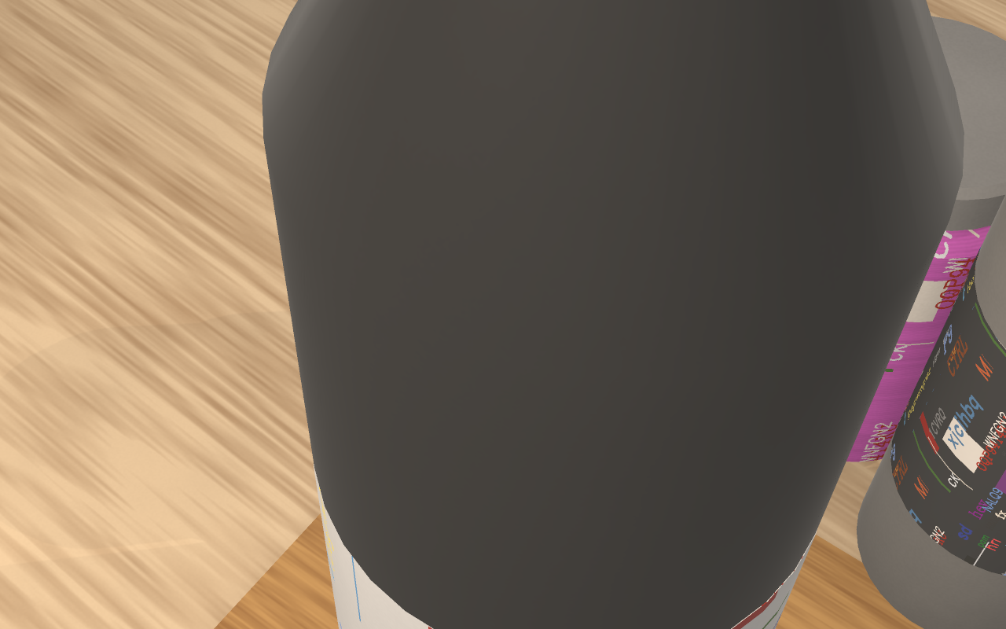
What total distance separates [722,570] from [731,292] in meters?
0.061

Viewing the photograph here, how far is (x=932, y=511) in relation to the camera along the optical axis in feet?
1.153

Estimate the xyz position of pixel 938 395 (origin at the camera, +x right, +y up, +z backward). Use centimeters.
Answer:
(10.4, -1.9, -33.4)

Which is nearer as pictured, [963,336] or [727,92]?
[727,92]

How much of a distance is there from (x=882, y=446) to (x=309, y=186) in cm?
28.5

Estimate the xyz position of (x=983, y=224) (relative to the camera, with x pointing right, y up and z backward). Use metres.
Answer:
(0.115, 0.021, -0.334)

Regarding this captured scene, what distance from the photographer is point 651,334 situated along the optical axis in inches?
5.83

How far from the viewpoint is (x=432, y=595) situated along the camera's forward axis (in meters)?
0.206

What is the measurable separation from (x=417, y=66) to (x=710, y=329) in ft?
0.136

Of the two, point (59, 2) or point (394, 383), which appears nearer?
point (394, 383)

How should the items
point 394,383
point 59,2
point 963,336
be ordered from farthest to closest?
point 59,2
point 963,336
point 394,383

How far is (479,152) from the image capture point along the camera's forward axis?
144 mm

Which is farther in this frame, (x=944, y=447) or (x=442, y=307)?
(x=944, y=447)

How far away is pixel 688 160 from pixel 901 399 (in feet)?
0.874

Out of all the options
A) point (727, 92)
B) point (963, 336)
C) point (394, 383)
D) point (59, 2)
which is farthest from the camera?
point (59, 2)

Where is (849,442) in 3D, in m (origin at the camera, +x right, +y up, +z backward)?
(0.048, -0.018, -0.195)

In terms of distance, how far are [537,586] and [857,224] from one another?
0.231 ft

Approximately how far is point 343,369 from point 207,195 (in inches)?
12.40

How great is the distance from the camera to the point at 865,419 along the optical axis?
39.4cm

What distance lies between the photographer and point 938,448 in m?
0.338

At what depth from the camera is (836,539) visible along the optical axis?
0.404 meters

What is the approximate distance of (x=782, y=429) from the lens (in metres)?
0.168

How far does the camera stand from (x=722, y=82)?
138 millimetres
